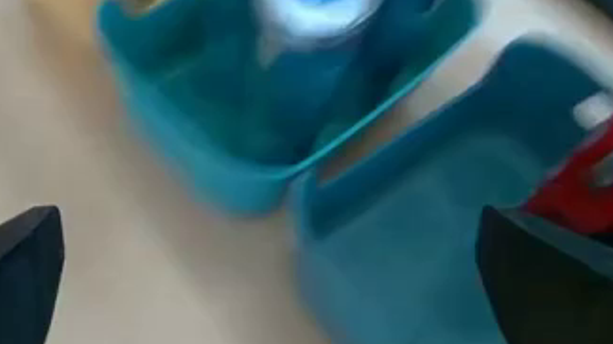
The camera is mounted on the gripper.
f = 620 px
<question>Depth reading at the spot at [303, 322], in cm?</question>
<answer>The depth is 33.2 centimetres.</answer>
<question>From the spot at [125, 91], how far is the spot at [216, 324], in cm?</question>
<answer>13.1 centimetres</answer>
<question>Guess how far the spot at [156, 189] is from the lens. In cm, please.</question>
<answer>Roughly 35.0 centimetres from the viewpoint.</answer>
